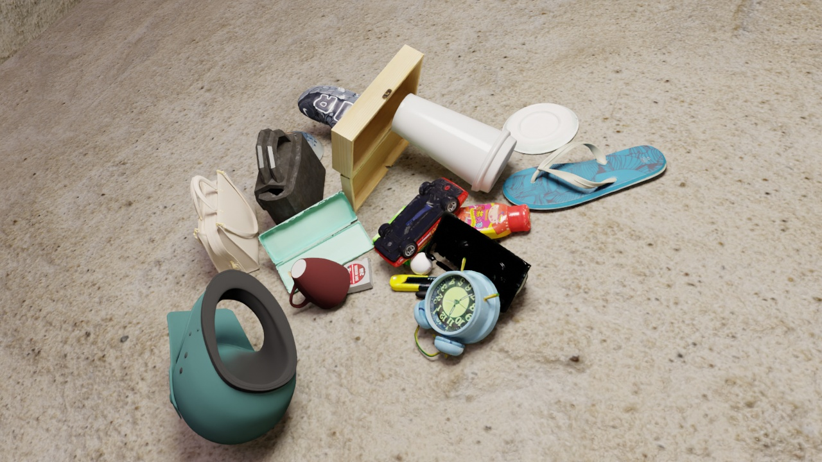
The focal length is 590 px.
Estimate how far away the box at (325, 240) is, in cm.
113.7
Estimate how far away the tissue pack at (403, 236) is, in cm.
111.1
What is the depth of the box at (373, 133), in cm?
116.0
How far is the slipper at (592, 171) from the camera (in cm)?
107.6
